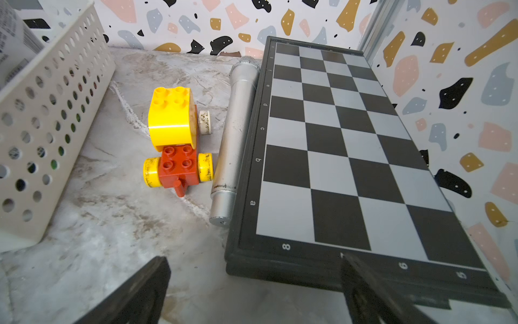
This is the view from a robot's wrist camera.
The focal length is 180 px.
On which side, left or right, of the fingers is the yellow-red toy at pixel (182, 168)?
For the yellow-red toy at pixel (182, 168), it's left.
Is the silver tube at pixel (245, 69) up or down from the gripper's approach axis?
It's up in the gripper's frame.
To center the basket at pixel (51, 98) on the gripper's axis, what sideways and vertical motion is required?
You'd move 18.4 cm to the left and 6.2 cm up.
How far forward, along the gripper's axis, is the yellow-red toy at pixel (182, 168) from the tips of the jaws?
8.1 cm ahead.
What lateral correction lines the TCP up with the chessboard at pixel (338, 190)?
Looks like 6.9 cm to the right.
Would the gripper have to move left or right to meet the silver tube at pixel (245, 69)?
Pretty sure it's left.
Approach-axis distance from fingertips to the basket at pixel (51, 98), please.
Looks like 10.4 cm.
